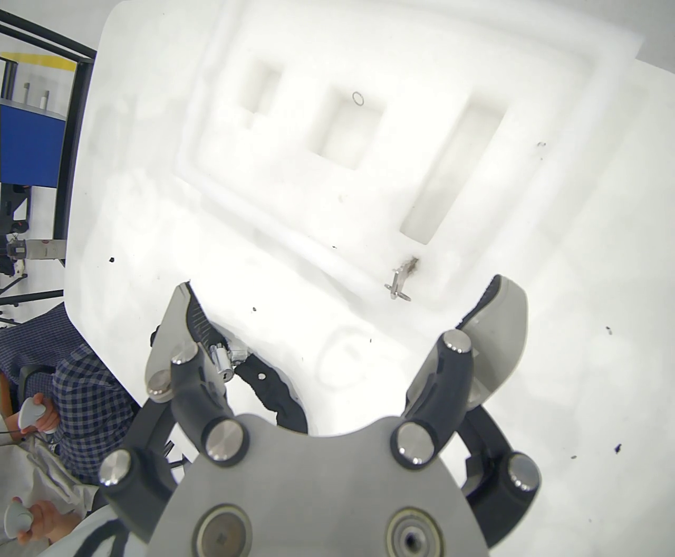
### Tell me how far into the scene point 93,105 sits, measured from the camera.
The camera is separated from point 93,105 by 15.7 inches.

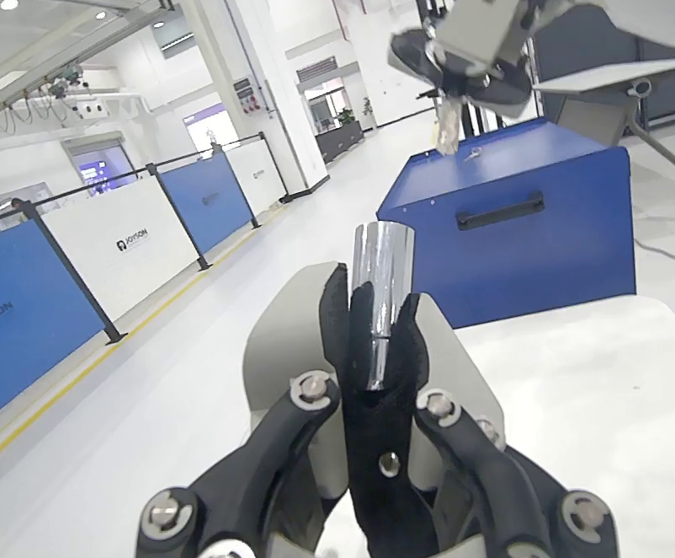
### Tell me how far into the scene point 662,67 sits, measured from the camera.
The camera is separated from point 662,67 by 77.1 inches.

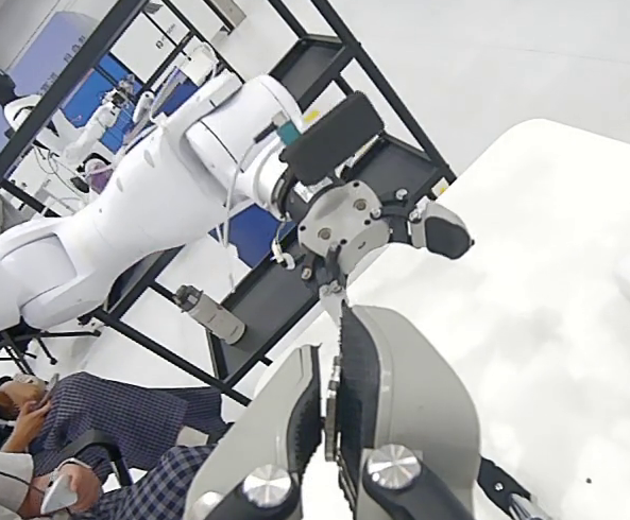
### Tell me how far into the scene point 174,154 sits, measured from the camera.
The camera is separated from point 174,154 by 20.0 inches.

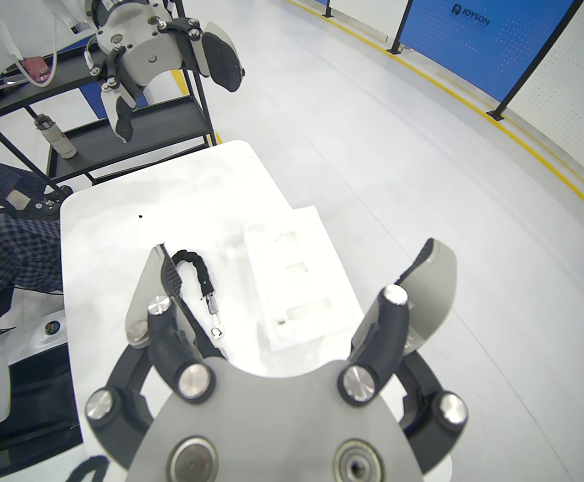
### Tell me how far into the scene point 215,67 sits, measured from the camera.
The camera is separated from point 215,67 by 8.2 inches.

